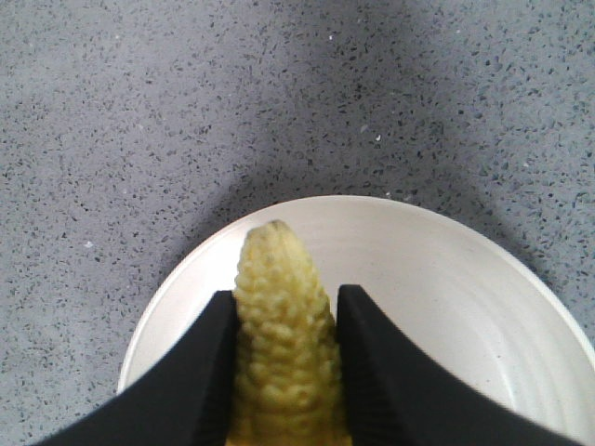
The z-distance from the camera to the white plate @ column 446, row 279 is 18 centimetres.
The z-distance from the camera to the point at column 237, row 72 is 23 centimetres.
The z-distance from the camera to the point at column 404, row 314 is 18 centimetres.
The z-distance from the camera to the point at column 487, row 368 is 17 centimetres.
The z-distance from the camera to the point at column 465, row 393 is 7 centimetres.
